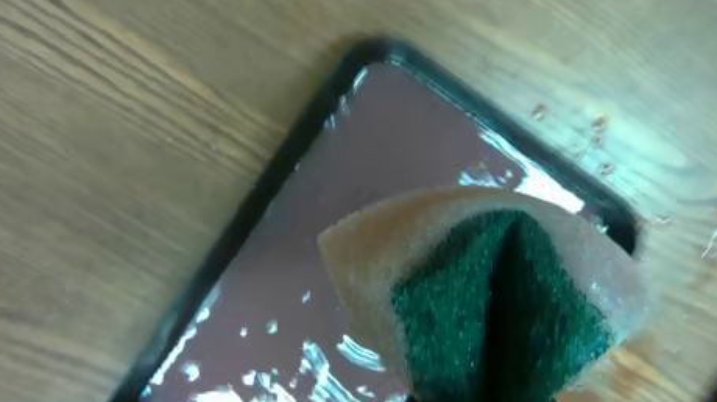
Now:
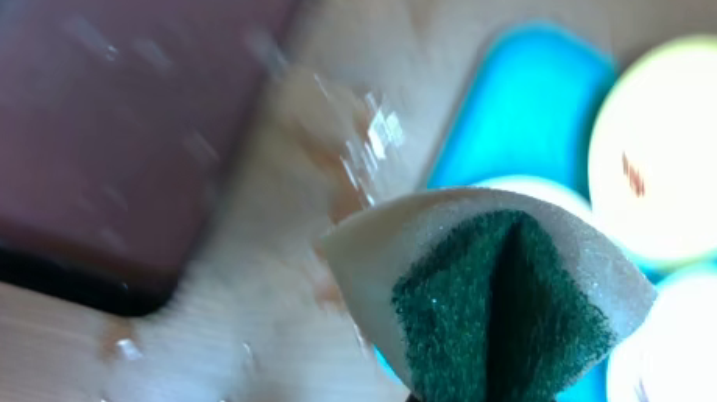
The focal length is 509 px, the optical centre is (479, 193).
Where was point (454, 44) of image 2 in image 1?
out of view
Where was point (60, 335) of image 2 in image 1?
out of view
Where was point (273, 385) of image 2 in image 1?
out of view
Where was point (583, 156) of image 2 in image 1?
out of view
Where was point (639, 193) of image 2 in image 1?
out of view
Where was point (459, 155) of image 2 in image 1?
out of view
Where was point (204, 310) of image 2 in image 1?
out of view
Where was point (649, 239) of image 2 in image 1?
out of view
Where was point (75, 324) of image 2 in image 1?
out of view
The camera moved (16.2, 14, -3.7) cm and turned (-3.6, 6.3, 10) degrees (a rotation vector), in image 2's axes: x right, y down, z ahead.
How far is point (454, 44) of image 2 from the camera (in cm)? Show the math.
In image 1: out of view, so can't triangulate
Depth by eye ≈ 39.3 cm
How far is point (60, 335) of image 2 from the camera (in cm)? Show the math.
In image 1: out of view, so can't triangulate
Depth by eye ≈ 35.1 cm
